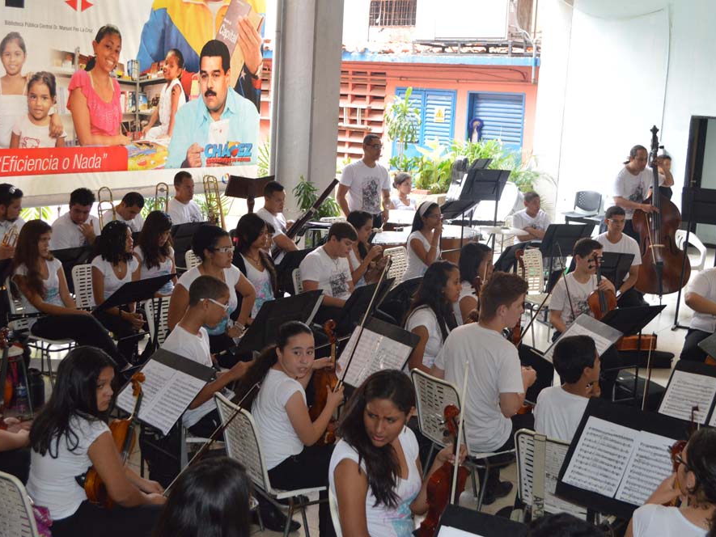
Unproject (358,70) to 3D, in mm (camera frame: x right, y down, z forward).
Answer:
(1, -4417, 19078)

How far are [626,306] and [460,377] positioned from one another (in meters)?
3.60

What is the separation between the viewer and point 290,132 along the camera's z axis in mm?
11019

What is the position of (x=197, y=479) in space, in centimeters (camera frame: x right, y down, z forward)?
(-44, 58, 235)

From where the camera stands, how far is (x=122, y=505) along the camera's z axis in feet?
11.0

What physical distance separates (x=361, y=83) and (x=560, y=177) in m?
6.50

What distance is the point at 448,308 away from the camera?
5.01m

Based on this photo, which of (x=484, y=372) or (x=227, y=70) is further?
(x=227, y=70)

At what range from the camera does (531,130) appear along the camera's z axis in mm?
16989

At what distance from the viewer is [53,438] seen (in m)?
3.19

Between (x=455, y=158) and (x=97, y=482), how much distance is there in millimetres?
12440

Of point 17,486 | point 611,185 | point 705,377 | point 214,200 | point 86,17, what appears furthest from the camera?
point 611,185

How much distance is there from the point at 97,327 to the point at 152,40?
4712mm

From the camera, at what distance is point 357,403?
3158 mm

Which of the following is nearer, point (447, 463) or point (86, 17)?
point (447, 463)

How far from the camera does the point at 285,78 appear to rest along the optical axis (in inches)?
433

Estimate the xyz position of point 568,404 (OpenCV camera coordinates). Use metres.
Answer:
(0.94, 0.61, 3.80)

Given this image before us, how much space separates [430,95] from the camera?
18307 millimetres

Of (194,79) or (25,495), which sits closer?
(25,495)

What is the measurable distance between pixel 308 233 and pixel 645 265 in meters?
3.58

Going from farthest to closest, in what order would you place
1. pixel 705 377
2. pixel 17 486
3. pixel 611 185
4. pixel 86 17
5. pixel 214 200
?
1. pixel 611 185
2. pixel 214 200
3. pixel 86 17
4. pixel 705 377
5. pixel 17 486

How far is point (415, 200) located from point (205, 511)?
1148cm

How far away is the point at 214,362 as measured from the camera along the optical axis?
5.21 meters
